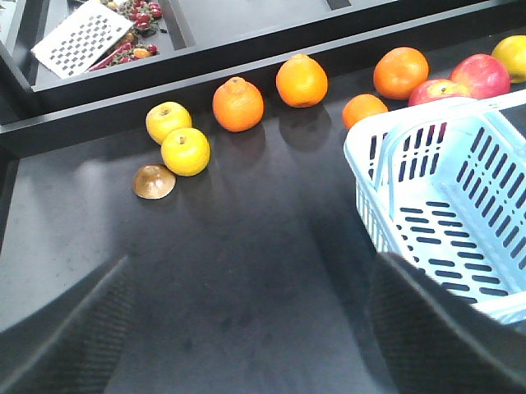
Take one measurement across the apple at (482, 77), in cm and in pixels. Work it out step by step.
Real size ≈ 6.9 cm
Opposite edges: (470, 93), (498, 60)
Apparent size = √((498 - 470)² + (93 - 60)²) = 43 px
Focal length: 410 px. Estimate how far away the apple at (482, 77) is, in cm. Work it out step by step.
Distance from the camera = focal length · real size / apparent size = 410 · 6.9 / 43 = 65.8 cm
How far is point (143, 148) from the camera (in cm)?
76.5
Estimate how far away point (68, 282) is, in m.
0.586
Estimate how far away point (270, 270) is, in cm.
56.9
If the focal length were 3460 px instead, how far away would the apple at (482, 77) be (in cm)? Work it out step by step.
Distance from the camera = focal length · real size / apparent size = 3460 · 6.9 / 43 = 555.2 cm
